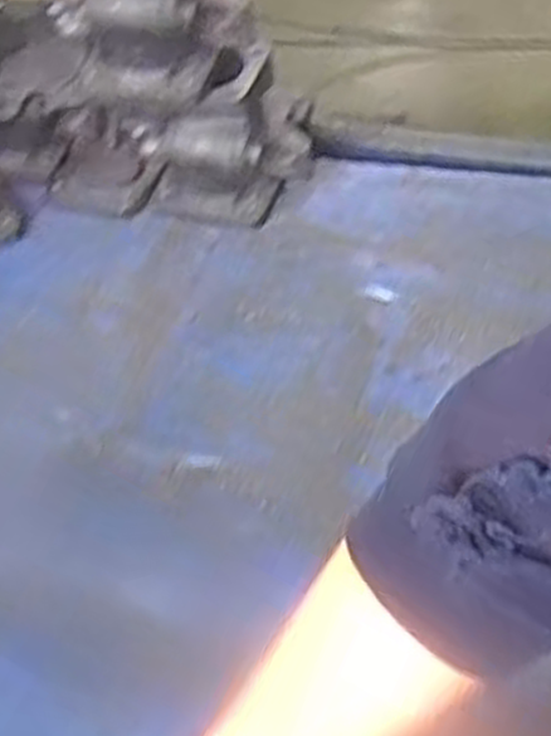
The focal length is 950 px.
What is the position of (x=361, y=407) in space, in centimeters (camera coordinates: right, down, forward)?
(6.3, 2.8, 69.8)

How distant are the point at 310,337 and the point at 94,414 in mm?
178

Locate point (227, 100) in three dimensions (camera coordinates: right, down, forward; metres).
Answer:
(-0.039, -0.214, 0.744)

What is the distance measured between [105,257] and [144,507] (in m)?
0.25

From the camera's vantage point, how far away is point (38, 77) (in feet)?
2.60

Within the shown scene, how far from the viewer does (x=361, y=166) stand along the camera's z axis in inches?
34.66

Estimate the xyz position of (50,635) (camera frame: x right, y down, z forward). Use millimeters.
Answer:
(-144, 172, 617)

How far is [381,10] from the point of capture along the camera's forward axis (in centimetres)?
126.5

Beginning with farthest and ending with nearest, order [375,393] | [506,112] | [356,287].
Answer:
[506,112] → [356,287] → [375,393]

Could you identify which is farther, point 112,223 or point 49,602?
point 112,223

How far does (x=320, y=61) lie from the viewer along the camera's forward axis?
1212 mm

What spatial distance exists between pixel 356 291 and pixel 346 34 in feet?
1.92

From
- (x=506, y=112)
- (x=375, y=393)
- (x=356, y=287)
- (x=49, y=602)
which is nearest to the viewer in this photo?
(x=49, y=602)

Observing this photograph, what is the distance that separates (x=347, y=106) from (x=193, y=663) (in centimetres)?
81.3

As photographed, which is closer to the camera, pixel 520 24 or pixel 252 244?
pixel 252 244

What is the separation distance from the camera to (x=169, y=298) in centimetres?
78.7

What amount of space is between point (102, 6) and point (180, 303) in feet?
0.79

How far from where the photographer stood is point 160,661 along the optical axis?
593mm

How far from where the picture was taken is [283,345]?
2.457 ft

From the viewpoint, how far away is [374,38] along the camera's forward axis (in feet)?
4.03

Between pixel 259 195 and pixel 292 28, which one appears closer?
pixel 259 195

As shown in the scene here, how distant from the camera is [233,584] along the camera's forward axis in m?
0.61

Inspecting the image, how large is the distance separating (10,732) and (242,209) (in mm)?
460
